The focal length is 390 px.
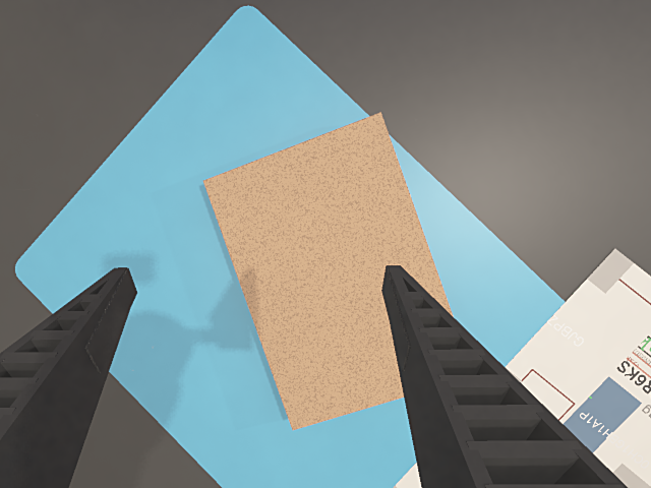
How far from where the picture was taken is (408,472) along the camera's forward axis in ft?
1.171

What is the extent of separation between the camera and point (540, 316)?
0.349 m

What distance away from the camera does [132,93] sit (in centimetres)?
34.6

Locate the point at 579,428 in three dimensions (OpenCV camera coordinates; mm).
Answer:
(217, 159, 352)

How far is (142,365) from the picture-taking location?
35.7 centimetres

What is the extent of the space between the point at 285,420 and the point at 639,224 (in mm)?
349

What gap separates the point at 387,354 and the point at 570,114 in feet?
0.830

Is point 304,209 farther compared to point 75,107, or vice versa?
point 75,107

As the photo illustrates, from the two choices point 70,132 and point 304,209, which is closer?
point 304,209

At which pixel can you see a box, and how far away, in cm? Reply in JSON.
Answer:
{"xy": [324, 264], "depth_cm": 32.4}

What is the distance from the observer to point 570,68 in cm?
34.0

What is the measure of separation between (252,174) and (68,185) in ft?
0.615

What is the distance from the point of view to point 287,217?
1.058 ft

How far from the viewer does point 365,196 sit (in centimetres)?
32.1

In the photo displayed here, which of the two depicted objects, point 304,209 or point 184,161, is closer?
point 304,209

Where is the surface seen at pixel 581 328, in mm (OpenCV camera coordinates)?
(216, 72, 348)

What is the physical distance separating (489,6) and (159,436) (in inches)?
19.28

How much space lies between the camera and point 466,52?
1.116 ft
